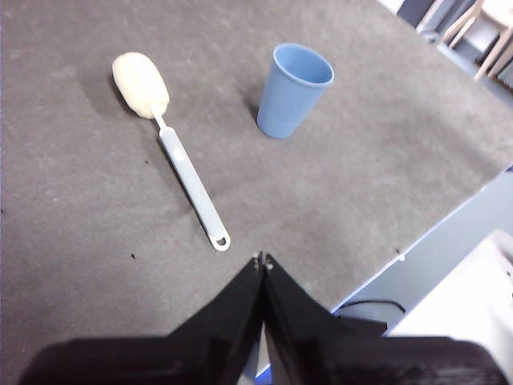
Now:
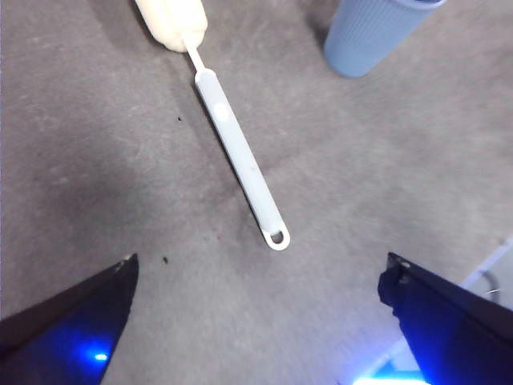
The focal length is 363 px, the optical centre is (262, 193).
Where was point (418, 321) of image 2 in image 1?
on the gripper
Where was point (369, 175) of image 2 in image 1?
[293, 202]
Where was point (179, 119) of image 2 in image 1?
[146, 162]
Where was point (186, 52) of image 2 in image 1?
[153, 118]
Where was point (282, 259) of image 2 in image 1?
[225, 258]
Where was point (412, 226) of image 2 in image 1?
[326, 238]
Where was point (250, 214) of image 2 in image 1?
[200, 226]
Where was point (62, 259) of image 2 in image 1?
[51, 254]
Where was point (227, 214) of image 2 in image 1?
[182, 226]
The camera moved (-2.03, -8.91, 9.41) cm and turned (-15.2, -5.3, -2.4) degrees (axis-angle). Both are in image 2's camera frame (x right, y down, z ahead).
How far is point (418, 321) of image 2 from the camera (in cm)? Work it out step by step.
In image 1: it moves with the camera, so can't triangulate
Depth by eye ≈ 8.5 cm
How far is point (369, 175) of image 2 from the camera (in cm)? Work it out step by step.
In image 1: (293, 202)
Lens distortion: small
Without the rotation = (293, 202) rotated by (15.2, 5.3, 2.4) degrees = (330, 106)
Shift in y = 106 − 175 = -69 px
Pixels from centre = 106 − 193 = -87 px
Depth = (focal length × move down − pixels from centre × move ahead) ÷ shift = (363 × (-8.91) − (-87) × 9.41) ÷ (-69) = (-3234.33 − (-818.67)) ÷ (-69) = -2415.66 ÷ (-69) = 35.0 cm
